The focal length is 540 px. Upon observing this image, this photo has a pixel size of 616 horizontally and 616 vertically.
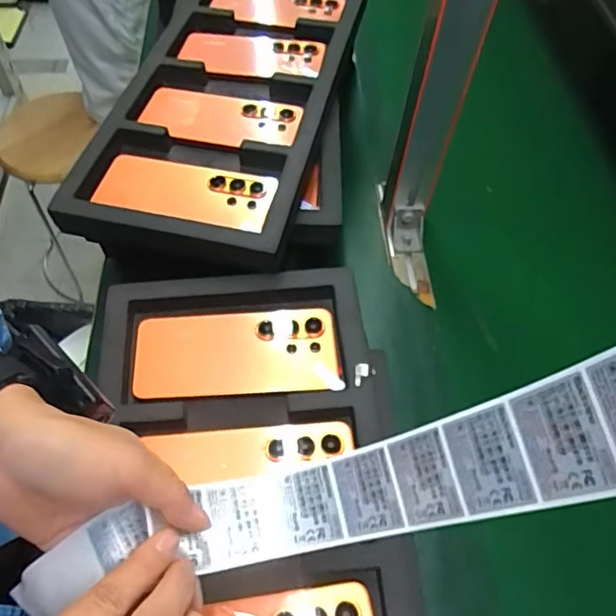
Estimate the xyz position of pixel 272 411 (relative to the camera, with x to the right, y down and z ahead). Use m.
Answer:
(-0.029, 0.083, 0.426)

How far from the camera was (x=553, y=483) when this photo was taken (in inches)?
8.12

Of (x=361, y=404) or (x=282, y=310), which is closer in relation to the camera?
(x=361, y=404)

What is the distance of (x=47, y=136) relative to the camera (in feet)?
4.501

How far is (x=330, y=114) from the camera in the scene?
0.587 metres

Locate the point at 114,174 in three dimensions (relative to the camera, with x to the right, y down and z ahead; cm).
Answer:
(-19.0, -13.1, 52.0)

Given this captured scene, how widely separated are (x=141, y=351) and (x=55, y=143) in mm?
1140

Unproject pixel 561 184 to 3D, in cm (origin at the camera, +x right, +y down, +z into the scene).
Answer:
(55.7, -27.1, 126.0)

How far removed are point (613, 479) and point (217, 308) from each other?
0.351 metres

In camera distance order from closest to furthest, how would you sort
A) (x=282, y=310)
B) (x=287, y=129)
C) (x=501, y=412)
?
(x=501, y=412), (x=282, y=310), (x=287, y=129)

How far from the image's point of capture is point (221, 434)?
0.416 m

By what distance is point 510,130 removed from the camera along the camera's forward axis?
1315 mm

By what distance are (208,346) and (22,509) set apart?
23.6 cm

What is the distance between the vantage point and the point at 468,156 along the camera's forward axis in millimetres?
1348

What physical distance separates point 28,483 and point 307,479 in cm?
14.3

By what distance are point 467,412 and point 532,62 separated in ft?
4.164

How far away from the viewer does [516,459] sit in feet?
0.722

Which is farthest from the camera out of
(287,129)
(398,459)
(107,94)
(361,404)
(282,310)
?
(107,94)

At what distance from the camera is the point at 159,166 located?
534mm

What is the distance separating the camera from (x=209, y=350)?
463 millimetres

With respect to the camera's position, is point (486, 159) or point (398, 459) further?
point (486, 159)

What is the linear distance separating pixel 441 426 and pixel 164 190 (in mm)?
368
